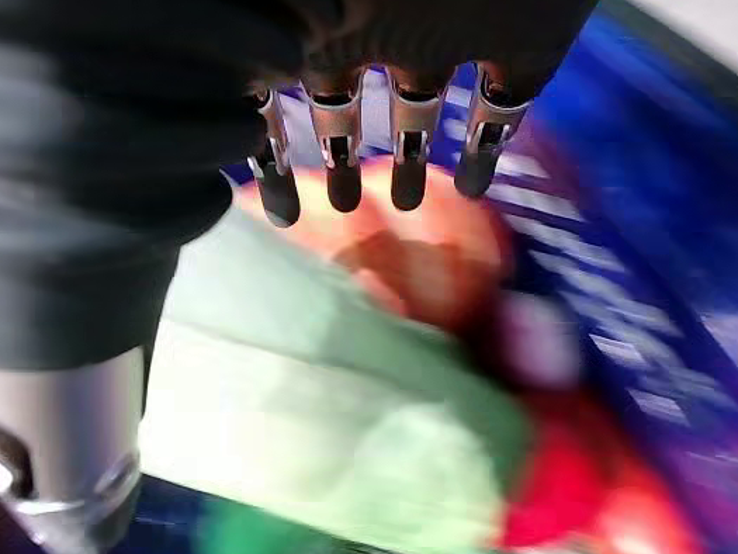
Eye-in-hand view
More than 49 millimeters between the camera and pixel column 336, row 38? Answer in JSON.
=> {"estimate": true}
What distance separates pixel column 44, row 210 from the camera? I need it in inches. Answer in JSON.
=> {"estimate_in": 2.0}
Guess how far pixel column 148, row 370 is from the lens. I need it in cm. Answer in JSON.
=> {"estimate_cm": 7.6}
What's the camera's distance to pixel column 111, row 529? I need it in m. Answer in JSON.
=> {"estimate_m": 0.078}
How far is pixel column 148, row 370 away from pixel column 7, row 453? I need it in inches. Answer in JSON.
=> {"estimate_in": 0.8}
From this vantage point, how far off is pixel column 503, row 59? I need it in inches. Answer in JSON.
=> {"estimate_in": 3.4}
